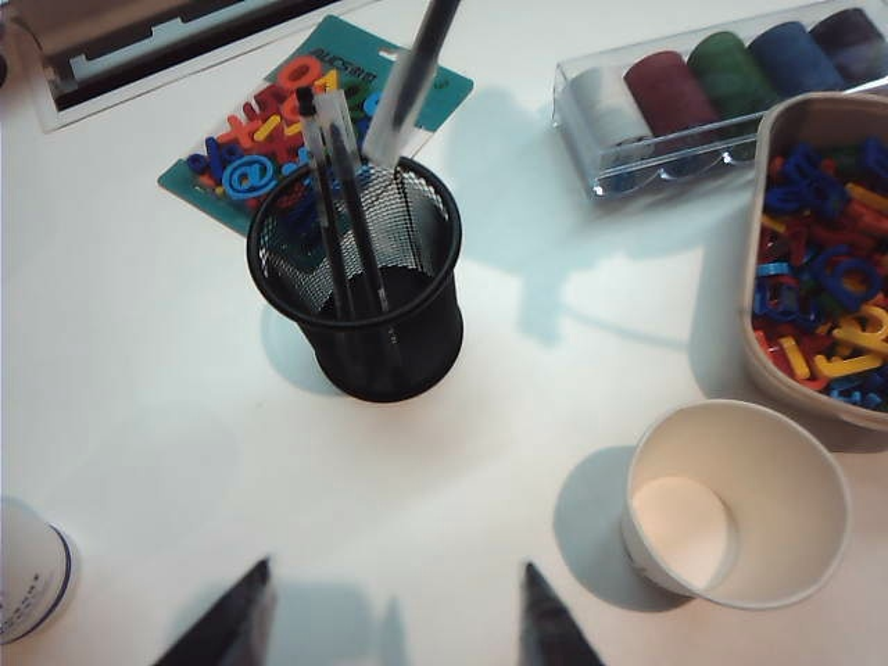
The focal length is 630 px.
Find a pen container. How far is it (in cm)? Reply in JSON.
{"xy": [386, 354], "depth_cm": 30.8}
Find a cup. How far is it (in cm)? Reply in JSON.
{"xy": [738, 505], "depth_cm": 28.7}
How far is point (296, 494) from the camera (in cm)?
31.6
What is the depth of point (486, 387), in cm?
33.5
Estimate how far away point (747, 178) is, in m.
0.383
